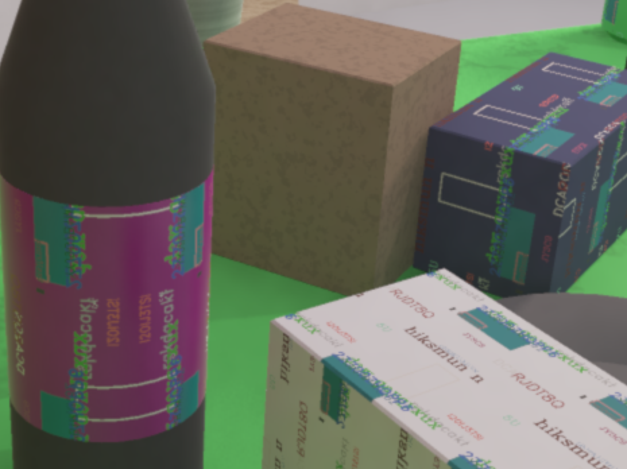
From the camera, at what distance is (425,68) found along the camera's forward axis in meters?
0.51

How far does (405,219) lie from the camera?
54.0cm

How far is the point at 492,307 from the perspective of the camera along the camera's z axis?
37.1 centimetres

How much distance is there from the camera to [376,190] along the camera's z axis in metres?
0.51

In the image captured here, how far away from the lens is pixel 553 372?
0.34 meters

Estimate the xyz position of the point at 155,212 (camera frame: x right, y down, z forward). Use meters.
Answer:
(-0.042, -0.006, 0.341)

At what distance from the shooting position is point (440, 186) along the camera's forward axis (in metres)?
0.54

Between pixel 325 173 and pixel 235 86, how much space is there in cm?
5.1

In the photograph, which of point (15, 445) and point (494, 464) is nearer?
point (494, 464)

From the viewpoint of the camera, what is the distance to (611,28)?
0.87 metres

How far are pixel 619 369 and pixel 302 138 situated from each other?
15.3cm

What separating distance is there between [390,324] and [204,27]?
0.32m

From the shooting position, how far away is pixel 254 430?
0.45 meters

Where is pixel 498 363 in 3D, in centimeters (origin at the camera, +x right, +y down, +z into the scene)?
(4.9, 3.4, 34.4)

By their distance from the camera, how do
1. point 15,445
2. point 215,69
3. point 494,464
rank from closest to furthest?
point 494,464 < point 15,445 < point 215,69

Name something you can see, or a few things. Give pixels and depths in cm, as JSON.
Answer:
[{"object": "box", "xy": [540, 175], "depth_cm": 51.3}]

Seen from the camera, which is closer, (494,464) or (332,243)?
(494,464)

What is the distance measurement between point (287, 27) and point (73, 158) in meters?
0.23
